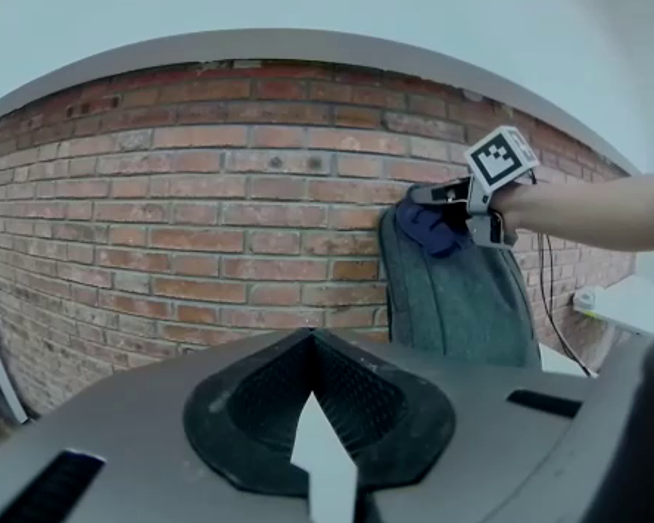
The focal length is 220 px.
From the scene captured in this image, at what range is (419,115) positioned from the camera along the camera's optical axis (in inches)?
17.93

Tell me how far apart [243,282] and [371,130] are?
1.487 feet

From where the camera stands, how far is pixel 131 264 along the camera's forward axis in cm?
42.3

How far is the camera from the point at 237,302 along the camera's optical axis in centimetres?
48.2

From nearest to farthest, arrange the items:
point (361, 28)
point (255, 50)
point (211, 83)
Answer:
point (361, 28)
point (255, 50)
point (211, 83)

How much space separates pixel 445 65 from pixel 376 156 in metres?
0.261

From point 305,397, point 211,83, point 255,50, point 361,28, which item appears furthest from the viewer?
point 211,83

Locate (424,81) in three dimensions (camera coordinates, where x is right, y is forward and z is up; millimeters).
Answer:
(267, 436, 448)

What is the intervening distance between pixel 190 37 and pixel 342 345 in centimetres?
52.9

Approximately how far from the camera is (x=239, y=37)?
0.857 ft

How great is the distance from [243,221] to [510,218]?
475mm

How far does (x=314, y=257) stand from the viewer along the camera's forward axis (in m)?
0.488

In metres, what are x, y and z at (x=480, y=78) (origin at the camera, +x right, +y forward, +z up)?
(0.375, 0.357, 0.402)

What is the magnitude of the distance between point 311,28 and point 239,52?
0.535 ft

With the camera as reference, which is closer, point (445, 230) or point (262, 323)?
point (445, 230)

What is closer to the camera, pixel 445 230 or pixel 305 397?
pixel 305 397

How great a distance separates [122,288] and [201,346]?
0.819ft

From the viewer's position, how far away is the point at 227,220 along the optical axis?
1.447 ft

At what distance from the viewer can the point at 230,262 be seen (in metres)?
0.461

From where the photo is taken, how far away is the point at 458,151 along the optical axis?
491 millimetres

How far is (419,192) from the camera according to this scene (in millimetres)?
350

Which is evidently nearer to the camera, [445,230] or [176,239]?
[445,230]

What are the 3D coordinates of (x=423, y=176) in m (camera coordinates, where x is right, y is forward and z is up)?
(0.237, 0.490, 0.199)
